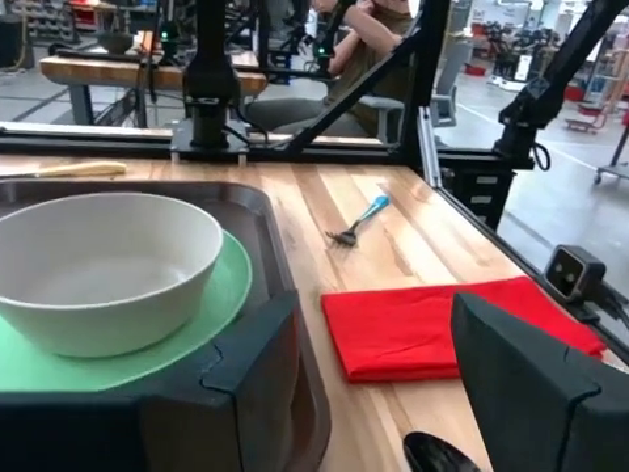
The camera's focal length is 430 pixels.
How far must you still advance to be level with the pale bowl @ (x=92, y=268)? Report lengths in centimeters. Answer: 25.6 cm.
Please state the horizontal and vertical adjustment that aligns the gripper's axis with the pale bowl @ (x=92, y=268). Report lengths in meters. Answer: 0.240 m left; 0.100 m down.
